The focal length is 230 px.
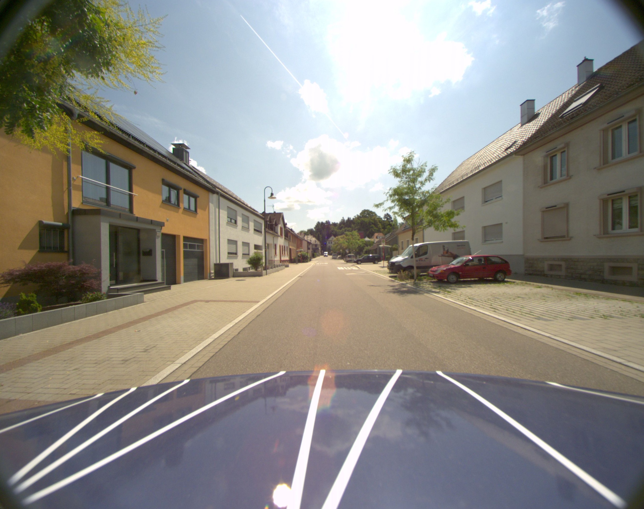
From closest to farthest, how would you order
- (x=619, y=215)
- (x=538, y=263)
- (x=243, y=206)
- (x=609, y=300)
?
1. (x=609, y=300)
2. (x=619, y=215)
3. (x=538, y=263)
4. (x=243, y=206)

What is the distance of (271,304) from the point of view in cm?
802

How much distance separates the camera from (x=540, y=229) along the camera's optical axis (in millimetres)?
12333

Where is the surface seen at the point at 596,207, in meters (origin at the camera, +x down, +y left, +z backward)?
(-2.11, -11.77, -9.75)

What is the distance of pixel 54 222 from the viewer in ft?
23.9

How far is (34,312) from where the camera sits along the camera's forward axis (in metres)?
5.16

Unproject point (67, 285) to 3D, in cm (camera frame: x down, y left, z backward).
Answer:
(84, 748, -661)

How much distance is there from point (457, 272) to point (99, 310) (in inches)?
530

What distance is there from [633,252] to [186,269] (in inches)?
835

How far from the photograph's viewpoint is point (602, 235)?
950 cm

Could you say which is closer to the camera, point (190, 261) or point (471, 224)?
point (190, 261)

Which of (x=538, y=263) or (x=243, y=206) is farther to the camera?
(x=243, y=206)

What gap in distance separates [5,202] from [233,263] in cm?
1430

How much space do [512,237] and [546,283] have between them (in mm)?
3955

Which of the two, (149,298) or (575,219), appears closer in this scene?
(149,298)

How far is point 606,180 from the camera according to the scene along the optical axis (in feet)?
30.7

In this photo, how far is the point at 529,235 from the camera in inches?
512

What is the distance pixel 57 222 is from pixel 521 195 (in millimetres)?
21470

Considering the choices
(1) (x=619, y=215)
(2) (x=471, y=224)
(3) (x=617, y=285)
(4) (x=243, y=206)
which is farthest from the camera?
(4) (x=243, y=206)

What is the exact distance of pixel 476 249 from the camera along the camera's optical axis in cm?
1749

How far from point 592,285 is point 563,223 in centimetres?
314

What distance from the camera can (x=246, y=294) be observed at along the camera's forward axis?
999 cm

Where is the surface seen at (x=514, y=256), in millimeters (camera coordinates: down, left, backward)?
(-21, -11776, -13939)
